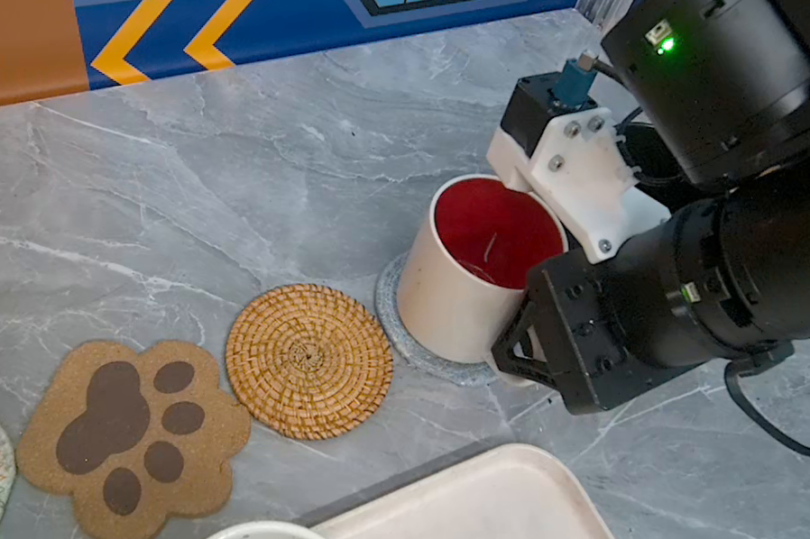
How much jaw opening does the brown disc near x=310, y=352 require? 10.5 centimeters
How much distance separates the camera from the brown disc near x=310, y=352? 39.1 centimeters
